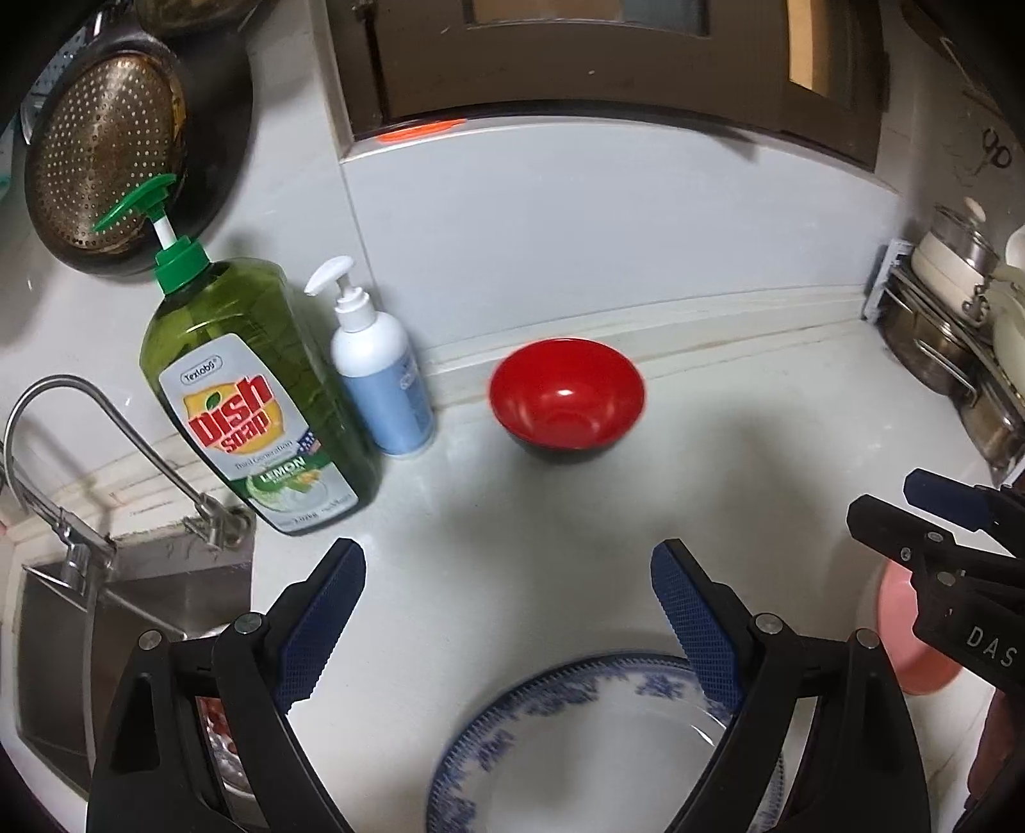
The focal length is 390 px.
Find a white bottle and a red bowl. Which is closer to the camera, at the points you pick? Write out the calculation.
White bottle: pixel (382, 379), depth ≈ 26.6 cm
Red bowl: pixel (567, 395), depth ≈ 34.6 cm
Depths: 26.6 < 34.6
Answer: white bottle
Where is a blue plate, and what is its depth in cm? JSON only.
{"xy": [577, 737], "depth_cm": 18.5}
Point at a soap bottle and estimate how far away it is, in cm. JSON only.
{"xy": [257, 391], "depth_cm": 19.1}
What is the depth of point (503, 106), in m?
0.229
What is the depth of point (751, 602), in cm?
23.1
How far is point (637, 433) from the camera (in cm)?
34.3
